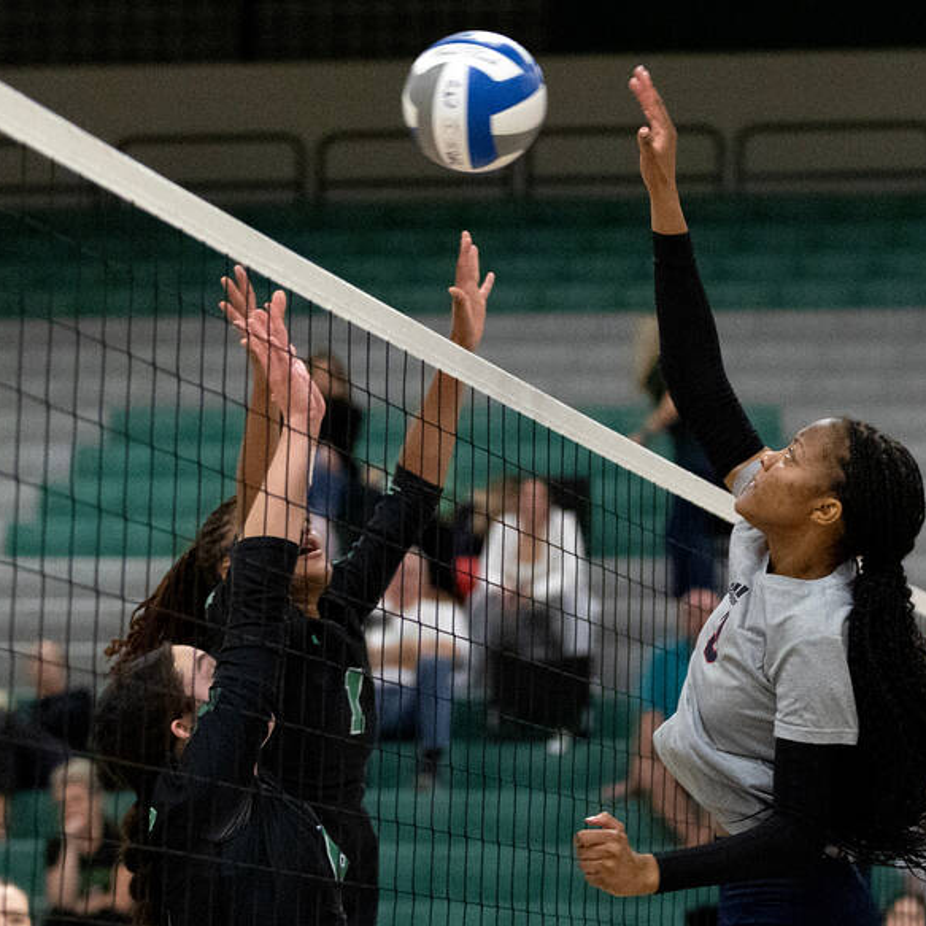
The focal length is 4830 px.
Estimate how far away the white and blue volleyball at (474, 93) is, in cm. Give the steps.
Endpoints: (401, 101), (547, 101)
Physical size ~ 30.1 cm
Apparent size = 547 - 401 = 146 px
Depth = focal length * physical size / apparent size = 4830 * 30.1 / 146 = 995.8 cm
